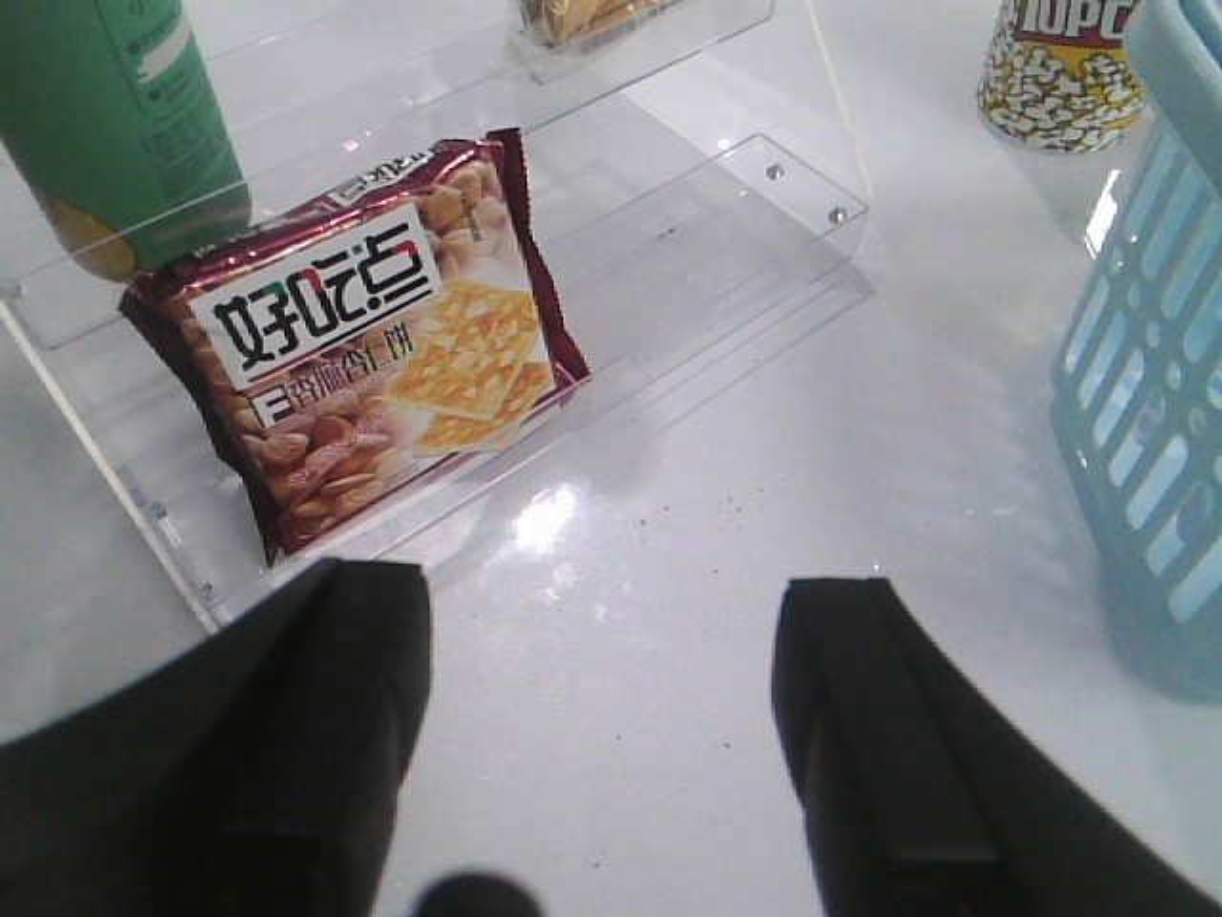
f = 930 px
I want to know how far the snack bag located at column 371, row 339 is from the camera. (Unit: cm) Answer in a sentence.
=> I'd say 32.7 cm.
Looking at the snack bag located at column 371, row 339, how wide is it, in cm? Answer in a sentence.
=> I'd say 13.5 cm.
